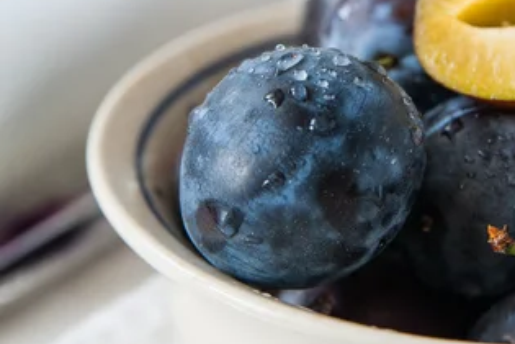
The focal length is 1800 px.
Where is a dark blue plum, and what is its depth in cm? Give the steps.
Pixel: (301, 167)
Edge pixels: (200, 249), (399, 89)
Span in the image = √((399 − 200)² + (249 − 89)²) = 255 px
Physical span ≈ 4.3 cm
Depth = focal length × physical span / span in the image = 1800 × 4.3 / 255 = 30.4 cm
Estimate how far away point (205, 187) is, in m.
0.31
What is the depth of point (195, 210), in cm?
30.9
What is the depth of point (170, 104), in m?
0.38
